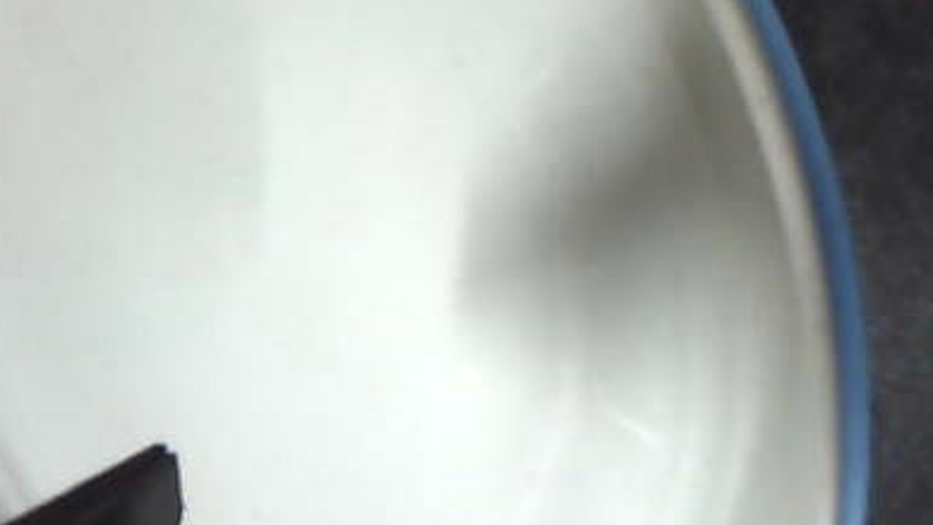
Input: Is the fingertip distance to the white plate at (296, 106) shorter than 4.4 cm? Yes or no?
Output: No
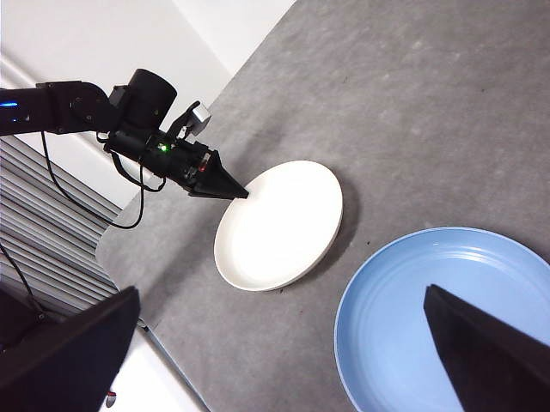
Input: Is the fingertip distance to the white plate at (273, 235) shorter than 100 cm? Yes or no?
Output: Yes
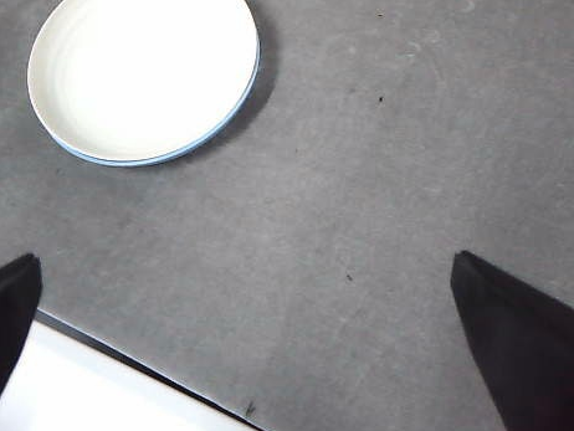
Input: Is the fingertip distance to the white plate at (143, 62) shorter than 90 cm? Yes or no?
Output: Yes
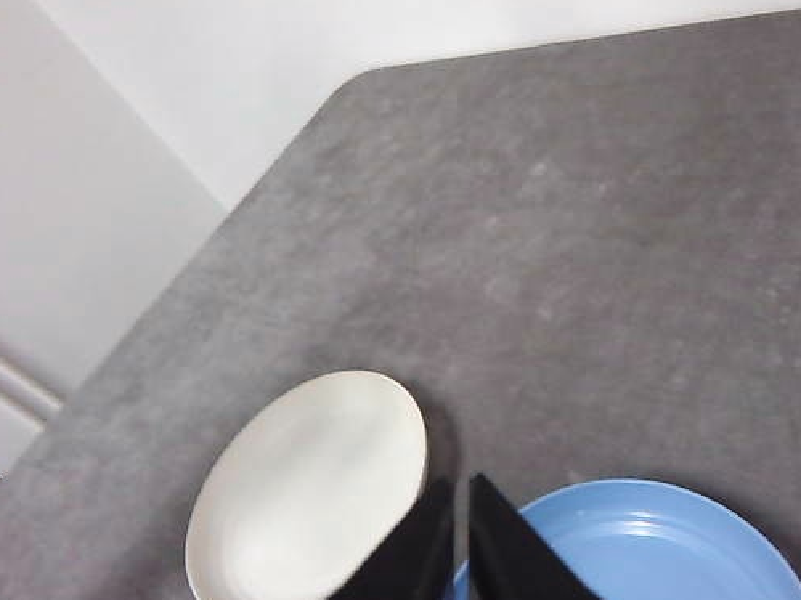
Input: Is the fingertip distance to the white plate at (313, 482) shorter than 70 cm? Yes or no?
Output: Yes
